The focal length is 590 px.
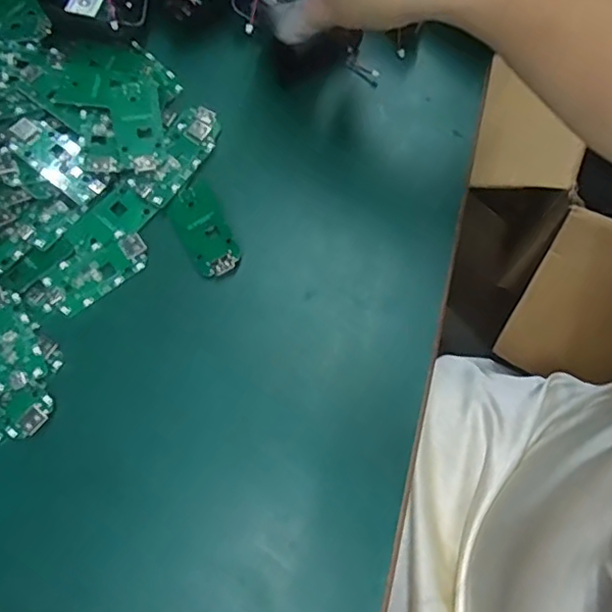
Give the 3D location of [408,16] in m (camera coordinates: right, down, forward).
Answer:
(0.050, -0.140, 0.286)

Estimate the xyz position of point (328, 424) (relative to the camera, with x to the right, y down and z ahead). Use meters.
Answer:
(0.013, 0.068, 0.339)

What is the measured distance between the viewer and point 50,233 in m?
0.364

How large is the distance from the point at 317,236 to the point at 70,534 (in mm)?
220

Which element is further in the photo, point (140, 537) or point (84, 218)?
point (84, 218)

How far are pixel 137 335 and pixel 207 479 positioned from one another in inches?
3.75

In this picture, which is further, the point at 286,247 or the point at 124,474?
the point at 286,247

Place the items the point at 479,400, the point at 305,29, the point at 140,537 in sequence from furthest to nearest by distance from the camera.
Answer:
the point at 479,400 → the point at 305,29 → the point at 140,537

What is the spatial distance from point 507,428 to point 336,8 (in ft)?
1.074

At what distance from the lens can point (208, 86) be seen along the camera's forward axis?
1.333ft

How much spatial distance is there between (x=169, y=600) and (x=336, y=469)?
108 mm

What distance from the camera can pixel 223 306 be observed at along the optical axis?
35.8 cm

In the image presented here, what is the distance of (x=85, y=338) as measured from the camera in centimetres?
34.9

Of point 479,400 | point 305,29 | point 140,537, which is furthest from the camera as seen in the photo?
point 479,400

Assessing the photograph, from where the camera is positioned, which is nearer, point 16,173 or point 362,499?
point 362,499

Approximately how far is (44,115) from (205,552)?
0.945 ft

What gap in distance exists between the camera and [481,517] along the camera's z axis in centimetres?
43.5

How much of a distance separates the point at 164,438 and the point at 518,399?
0.975 ft

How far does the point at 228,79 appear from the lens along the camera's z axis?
1.338 feet

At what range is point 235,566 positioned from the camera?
0.307 meters

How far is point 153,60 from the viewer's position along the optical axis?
415mm

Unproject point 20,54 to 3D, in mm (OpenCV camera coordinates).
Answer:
(-196, -173, 407)

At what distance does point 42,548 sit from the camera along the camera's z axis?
311 millimetres
